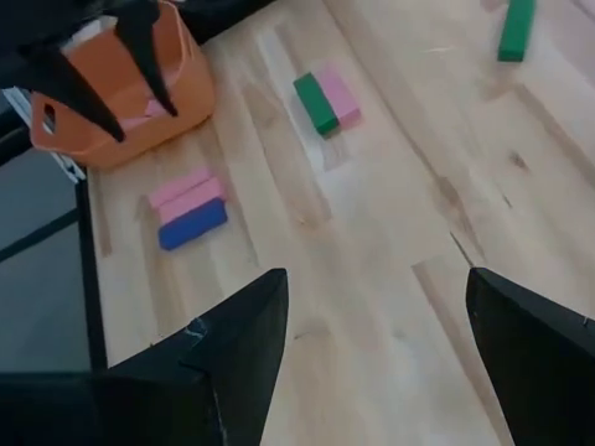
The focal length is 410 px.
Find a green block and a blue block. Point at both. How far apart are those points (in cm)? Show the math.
Green block: pixel (324, 119), depth ≈ 41.8 cm
Blue block: pixel (206, 217), depth ≈ 42.2 cm
Offset in the image plane ≈ 16.0 cm
Depth offset = 42.2 - 41.8 = 0.4 cm
Total distance = sqrt(offset in the image plane^2 + depth offset^2) = sqrt(16.0^2 + 0.4^2) = 16.0 cm
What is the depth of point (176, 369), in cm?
5.8
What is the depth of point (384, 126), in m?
0.41
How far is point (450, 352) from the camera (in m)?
0.32
